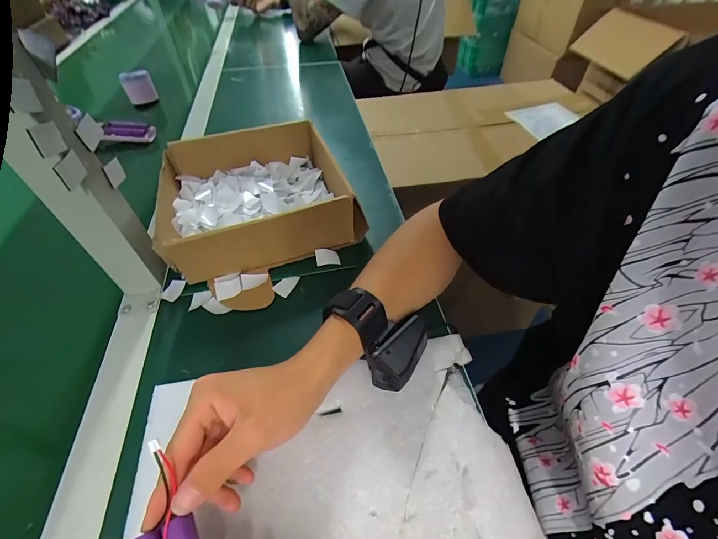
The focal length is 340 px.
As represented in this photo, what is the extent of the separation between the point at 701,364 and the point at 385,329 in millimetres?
196

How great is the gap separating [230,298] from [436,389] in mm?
231

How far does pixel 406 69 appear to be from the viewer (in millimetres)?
1207

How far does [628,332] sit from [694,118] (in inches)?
4.79

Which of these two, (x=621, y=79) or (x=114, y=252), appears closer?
(x=114, y=252)

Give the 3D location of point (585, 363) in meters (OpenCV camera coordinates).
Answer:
(0.153, 0.064, 0.228)

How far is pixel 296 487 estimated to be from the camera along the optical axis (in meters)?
0.249

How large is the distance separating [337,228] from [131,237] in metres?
0.210

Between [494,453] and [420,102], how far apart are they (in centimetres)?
85.5

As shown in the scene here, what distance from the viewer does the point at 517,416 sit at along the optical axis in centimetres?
34.8

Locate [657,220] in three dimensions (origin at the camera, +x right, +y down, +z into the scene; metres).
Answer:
(0.163, -0.027, 0.185)

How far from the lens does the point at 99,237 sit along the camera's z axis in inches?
12.54

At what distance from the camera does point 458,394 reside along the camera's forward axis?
0.964 feet

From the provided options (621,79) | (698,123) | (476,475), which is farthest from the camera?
(621,79)

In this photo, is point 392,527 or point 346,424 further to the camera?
point 346,424

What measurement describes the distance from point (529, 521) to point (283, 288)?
0.292 metres

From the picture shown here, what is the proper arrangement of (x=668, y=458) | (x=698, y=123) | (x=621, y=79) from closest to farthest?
1. (x=698, y=123)
2. (x=668, y=458)
3. (x=621, y=79)

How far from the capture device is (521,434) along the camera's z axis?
33.7 centimetres

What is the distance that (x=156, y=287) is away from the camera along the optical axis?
380mm

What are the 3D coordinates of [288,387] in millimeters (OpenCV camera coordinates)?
(-48, 81, 230)

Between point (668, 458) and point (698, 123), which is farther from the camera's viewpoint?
point (668, 458)

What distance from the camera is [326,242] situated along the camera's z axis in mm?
407

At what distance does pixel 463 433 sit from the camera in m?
0.271
